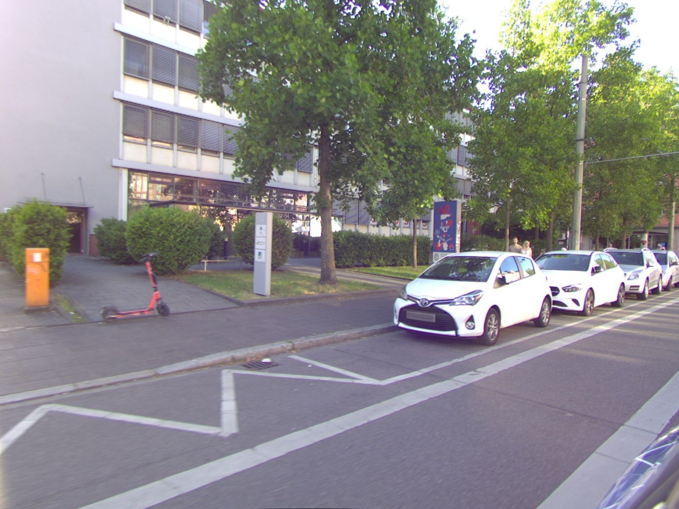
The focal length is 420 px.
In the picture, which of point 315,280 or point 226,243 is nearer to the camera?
point 315,280

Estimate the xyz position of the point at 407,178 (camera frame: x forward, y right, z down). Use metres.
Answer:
(10.99, 1.73, -1.88)

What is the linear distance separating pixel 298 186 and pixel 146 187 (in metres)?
10.3

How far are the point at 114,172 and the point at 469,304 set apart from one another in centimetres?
1994

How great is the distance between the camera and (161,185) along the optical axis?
2253cm

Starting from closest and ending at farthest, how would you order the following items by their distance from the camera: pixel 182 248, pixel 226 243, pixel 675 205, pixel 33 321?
pixel 33 321
pixel 182 248
pixel 226 243
pixel 675 205

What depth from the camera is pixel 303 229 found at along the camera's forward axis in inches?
1194

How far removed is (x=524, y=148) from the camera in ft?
59.8

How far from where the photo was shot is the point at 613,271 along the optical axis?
11851 millimetres

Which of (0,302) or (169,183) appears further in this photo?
(169,183)

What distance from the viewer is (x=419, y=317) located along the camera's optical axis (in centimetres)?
715

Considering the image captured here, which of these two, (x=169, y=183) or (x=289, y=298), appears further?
(x=169, y=183)

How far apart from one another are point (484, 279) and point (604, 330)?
315 cm

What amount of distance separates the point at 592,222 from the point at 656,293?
16.2m

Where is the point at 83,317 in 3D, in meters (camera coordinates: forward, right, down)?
(7.60, -4.79, 1.13)

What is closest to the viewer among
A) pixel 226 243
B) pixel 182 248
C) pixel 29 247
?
pixel 29 247

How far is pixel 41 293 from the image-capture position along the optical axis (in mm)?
9180

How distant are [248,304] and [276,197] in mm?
19553

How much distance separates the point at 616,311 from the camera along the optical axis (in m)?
11.3

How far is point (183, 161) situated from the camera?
23.4 m

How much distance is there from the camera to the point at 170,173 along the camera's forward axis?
22541 mm

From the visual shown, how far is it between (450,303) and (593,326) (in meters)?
4.00

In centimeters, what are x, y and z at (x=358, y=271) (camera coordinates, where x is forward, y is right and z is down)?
(1844, 80, 71)
